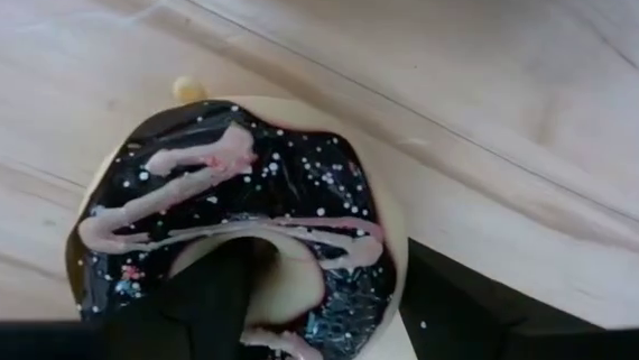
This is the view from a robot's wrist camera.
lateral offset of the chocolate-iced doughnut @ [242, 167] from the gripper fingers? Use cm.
1.9 to the left

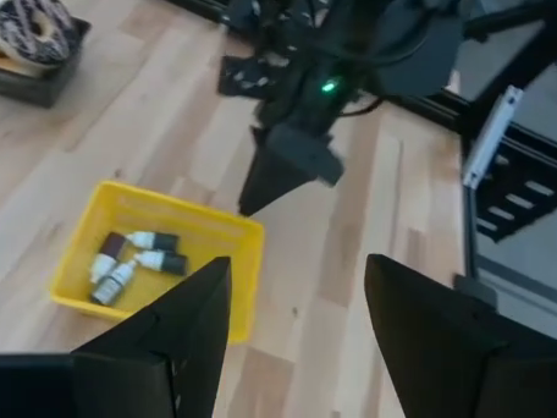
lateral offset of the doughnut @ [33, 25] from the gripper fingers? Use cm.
25.3 to the left

